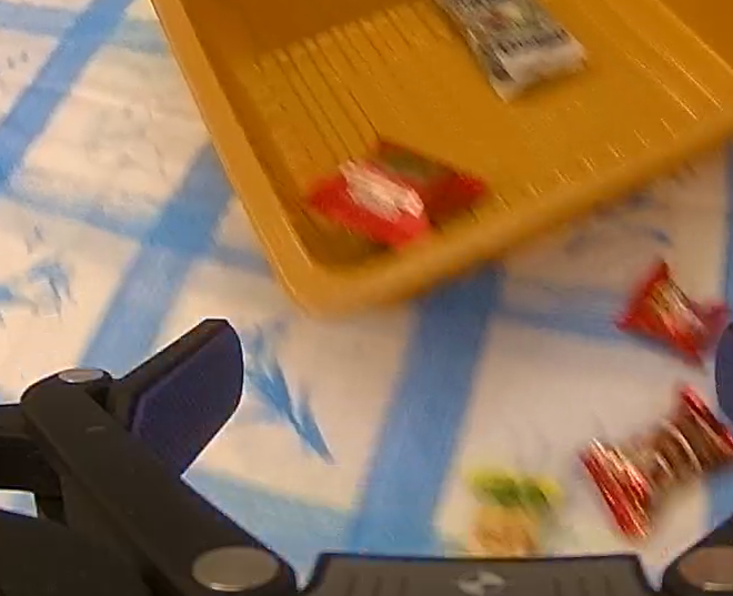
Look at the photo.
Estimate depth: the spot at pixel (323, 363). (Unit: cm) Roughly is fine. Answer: 31
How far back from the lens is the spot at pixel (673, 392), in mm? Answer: 291
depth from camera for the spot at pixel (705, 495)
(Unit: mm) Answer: 267
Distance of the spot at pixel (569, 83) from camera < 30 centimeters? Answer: No
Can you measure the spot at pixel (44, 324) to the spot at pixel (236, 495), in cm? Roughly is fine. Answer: 11
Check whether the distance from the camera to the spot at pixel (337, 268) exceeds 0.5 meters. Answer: No
